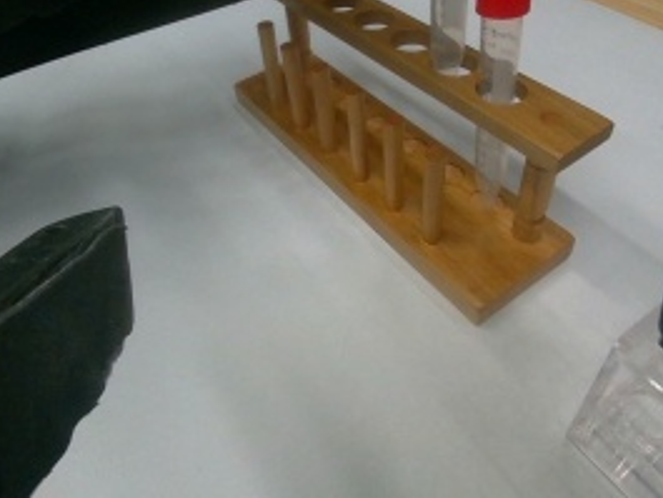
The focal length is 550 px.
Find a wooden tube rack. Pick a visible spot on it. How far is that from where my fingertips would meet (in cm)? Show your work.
Where the fingertips would meet: pixel (382, 229), depth ≈ 11.2 cm
Wooden tube rack: pixel (481, 246), depth ≈ 27.0 cm
Forward = object depth - fingertip depth = 27.0 - 11.2 = 15.8 cm
Right of the fingertips ≈ 6.2 cm
Down from the fingertips ≈ 1.8 cm
Total distance = sqrt(forward^2 + right^2 + down^2) = sqrt(15.8^2 + 6.2^2 + 1.8^2) = 17.1 cm
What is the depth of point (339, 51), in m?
0.444
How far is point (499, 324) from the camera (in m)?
0.256
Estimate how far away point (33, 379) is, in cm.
6.2
